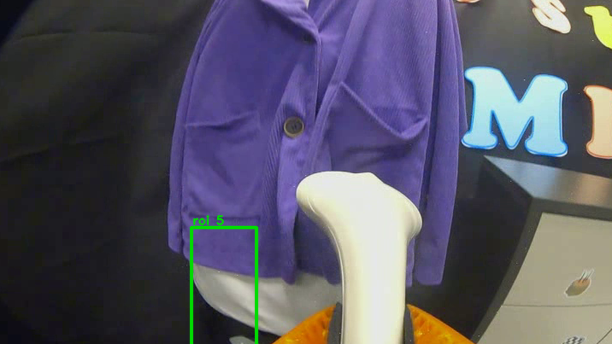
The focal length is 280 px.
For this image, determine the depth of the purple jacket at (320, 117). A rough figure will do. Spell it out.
Twenty-six centimetres.
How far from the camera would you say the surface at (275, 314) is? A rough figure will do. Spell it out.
Thirty-two centimetres.
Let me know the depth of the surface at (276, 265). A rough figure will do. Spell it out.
Thirty centimetres.
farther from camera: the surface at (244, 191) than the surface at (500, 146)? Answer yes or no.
No.
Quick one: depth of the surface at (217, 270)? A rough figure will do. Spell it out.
Thirty-five centimetres.
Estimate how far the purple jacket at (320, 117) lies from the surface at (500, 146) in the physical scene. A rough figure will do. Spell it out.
Sixty-eight centimetres.
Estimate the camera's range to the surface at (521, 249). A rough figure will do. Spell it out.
Twenty-one centimetres.
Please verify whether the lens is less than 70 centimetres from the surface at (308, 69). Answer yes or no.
Yes.
